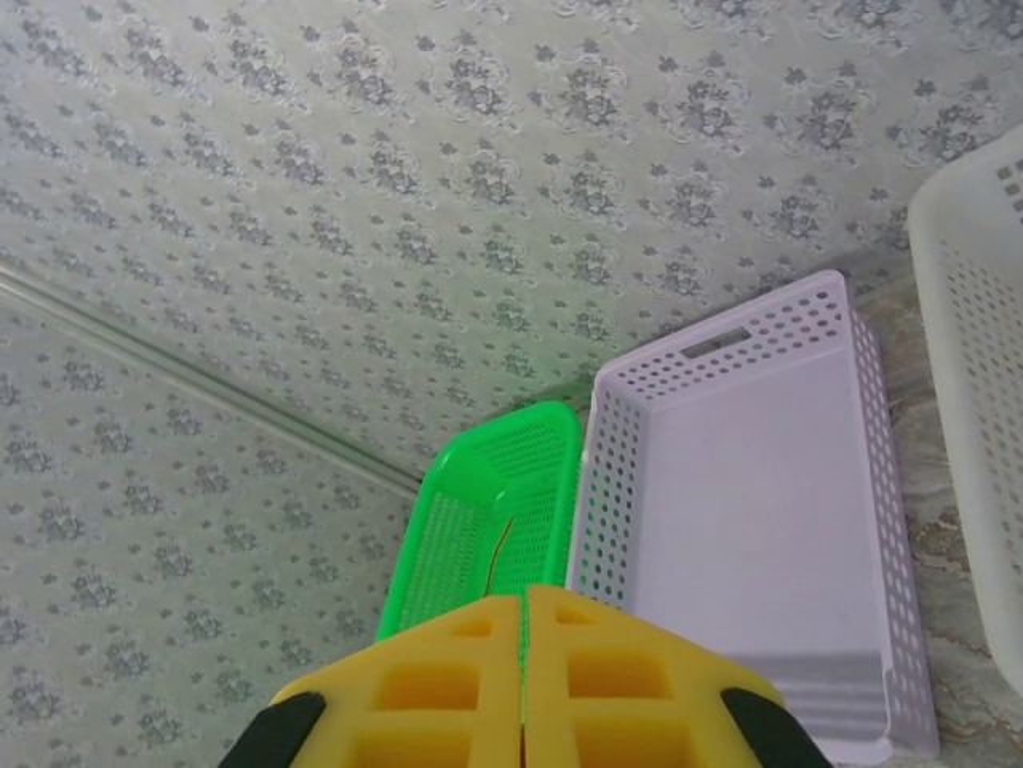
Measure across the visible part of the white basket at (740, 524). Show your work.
Real span ≈ 25.8 cm
Edge pixels: (571, 561), (901, 510)
Span in pixels = √((901 − 571)² + (561 − 510)²) = 334 px
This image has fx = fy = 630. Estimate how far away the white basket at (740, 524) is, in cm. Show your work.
Distance from the camera = focal length × real span ÷ span in pixels = 630 × 25.8 ÷ 334 = 48.7 cm
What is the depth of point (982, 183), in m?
0.414
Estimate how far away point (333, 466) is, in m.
0.971
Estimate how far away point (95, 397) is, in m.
0.781
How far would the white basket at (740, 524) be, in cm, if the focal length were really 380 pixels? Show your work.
Distance from the camera = focal length × real span ÷ span in pixels = 380 × 25.8 ÷ 334 = 29.4 cm
